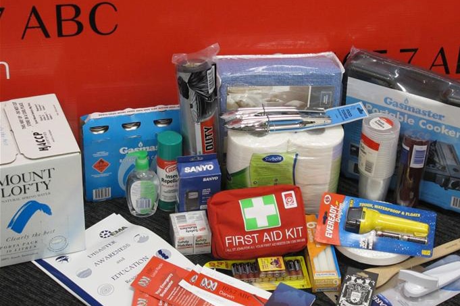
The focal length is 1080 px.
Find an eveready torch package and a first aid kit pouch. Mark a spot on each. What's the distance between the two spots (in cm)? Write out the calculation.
Eveready torch package: at (375, 226), depth ≈ 199.4 cm
First aid kit pouch: at (257, 221), depth ≈ 195.0 cm
Gap in the image plane ≈ 22.1 cm
Depth gap = 199.4 - 195.0 = 4.4 cm
Total distance = √(gap in the image plane² + depth gap²) = √(22.1² + 4.4²) = 22.5 cm
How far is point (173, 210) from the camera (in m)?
2.097
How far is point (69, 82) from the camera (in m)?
2.099
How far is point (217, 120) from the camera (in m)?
2.089
